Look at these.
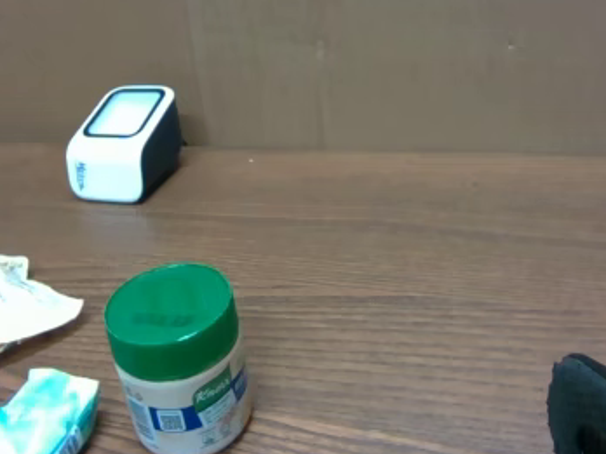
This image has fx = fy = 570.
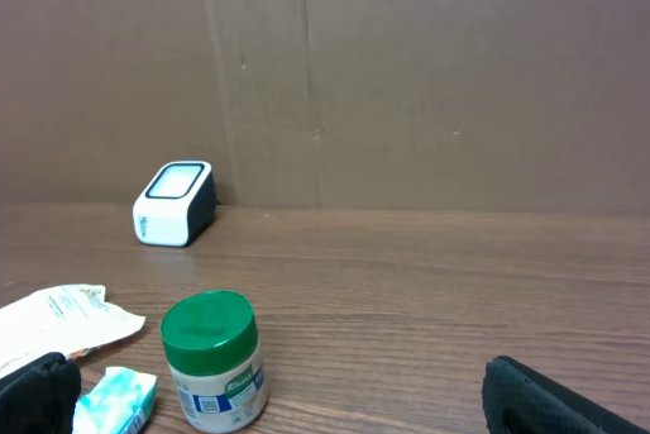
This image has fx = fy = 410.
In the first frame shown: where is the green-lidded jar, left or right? left
